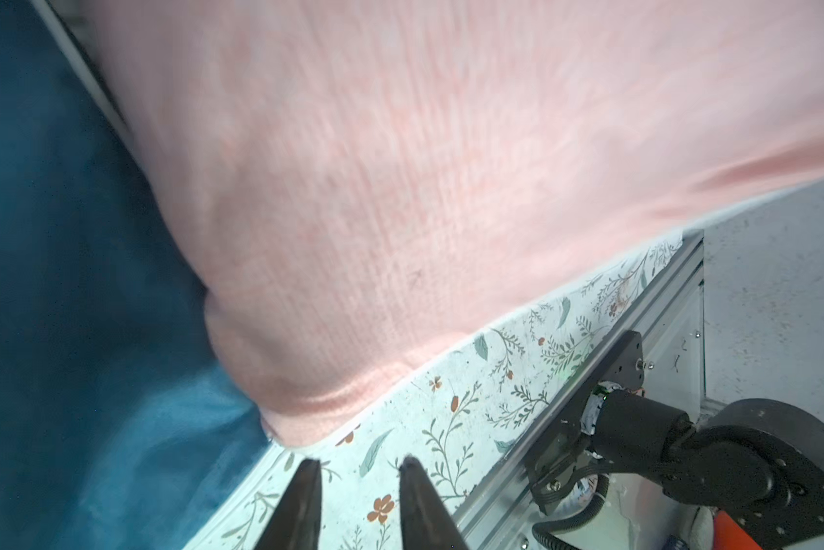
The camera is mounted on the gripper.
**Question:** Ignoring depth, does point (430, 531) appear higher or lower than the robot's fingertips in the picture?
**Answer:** Lower

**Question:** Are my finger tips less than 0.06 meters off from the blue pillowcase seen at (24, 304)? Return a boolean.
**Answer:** False

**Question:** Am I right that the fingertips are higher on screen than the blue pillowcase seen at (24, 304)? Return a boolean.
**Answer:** False

